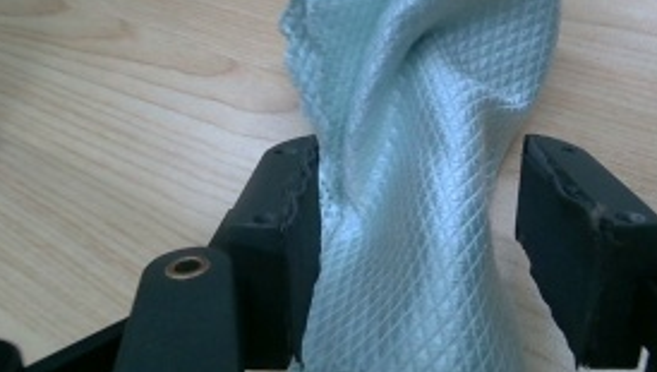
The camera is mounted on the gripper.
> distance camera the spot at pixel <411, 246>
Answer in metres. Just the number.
0.087
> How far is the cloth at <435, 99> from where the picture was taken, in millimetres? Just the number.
95
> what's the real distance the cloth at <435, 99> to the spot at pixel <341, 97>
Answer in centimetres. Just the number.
2.3
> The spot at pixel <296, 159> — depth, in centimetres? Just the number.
9.2
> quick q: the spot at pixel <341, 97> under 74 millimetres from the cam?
No.
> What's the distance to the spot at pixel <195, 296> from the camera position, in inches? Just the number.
2.6
